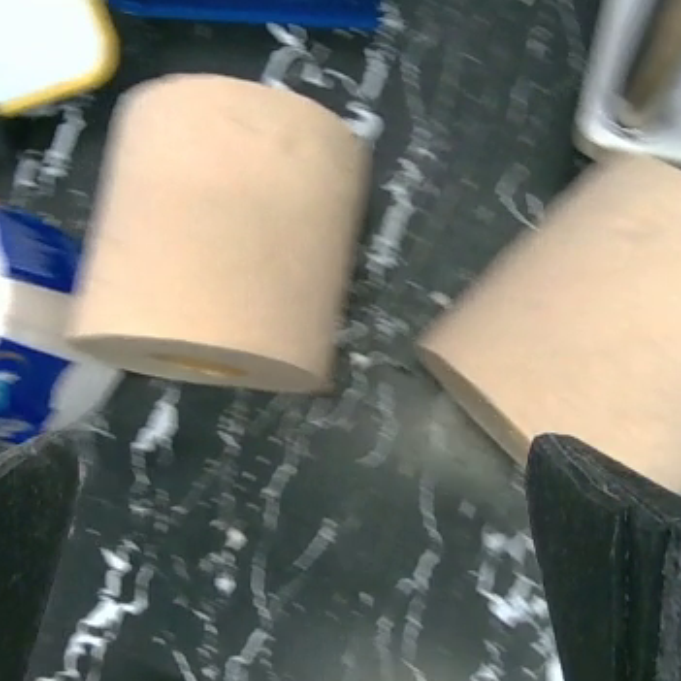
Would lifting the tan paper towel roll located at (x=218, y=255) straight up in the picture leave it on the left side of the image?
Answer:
yes
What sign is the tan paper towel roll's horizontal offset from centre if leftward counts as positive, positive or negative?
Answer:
positive
